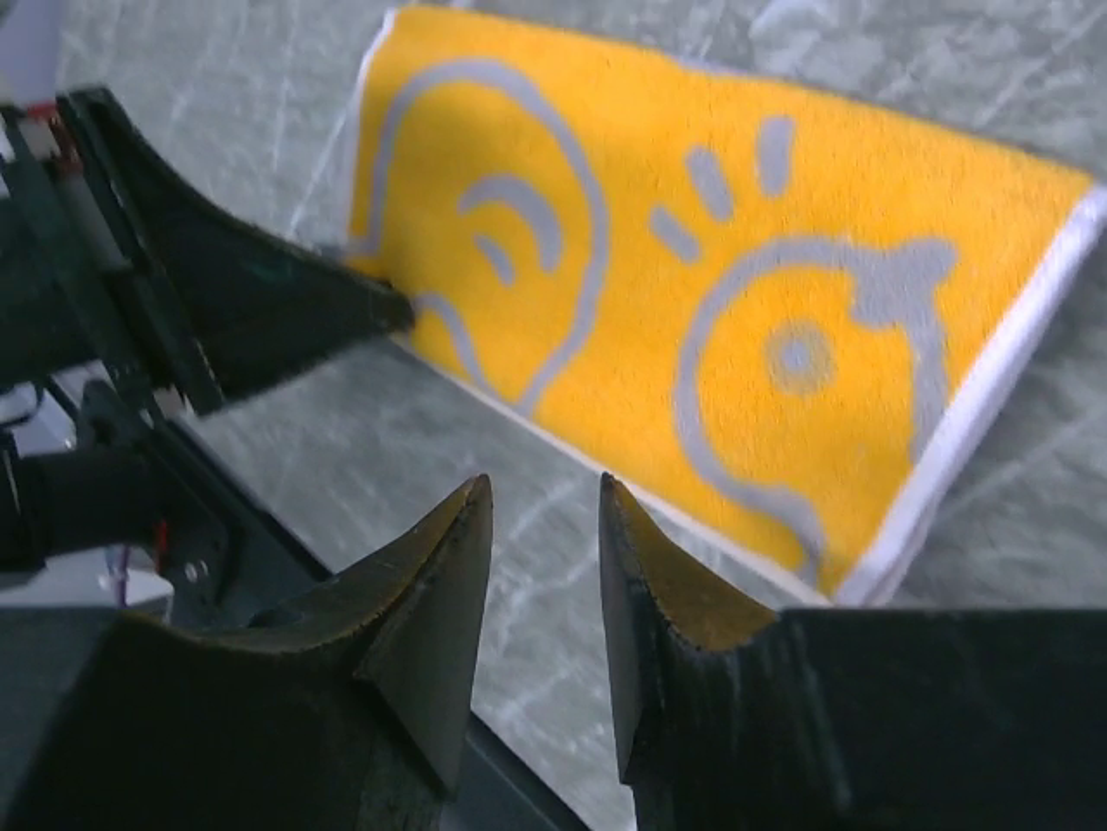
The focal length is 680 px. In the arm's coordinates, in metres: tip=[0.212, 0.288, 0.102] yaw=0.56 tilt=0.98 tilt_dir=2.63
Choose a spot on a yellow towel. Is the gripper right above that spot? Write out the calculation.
Yellow towel: at (770, 295)
Going straight down, the gripper lands at: (689, 461)
Error right in the picture ≈ 0.024 m
Error up in the picture ≈ 0.048 m
Picture right, in the arm's axes = (cos(yaw), sin(yaw)) = (cos(0.56), sin(0.56)) = (0.847, 0.531)
Picture up, in the arm's axes = (-sin(yaw), cos(yaw)) = (-0.531, 0.847)
Move = error right · picture right + error up · picture up = 0.024 · (0.847, 0.531) + 0.048 · (-0.531, 0.847) = (-0.005, 0.053) m
New position = tip + move = (0.212, 0.288) + (-0.005, 0.053) = (0.207, 0.341) m
Distance to move = √((-0.005)² + 0.053²) = 0.053 m
Lined up (within 0.02 m)? 0.053 ≥ 0.02, so no
